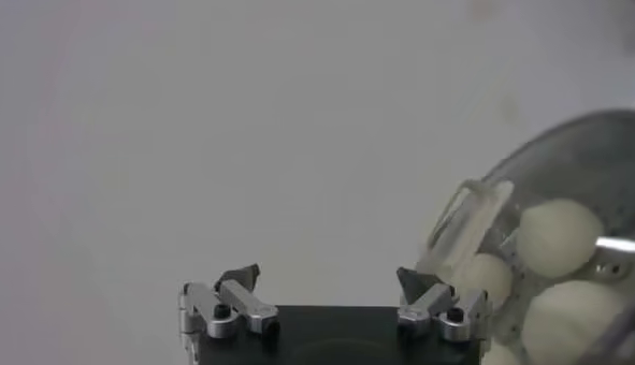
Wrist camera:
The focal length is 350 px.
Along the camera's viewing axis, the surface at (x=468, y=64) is 70.7 cm out.
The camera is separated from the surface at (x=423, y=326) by 14.9 cm.
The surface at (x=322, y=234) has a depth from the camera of 65.5 cm.
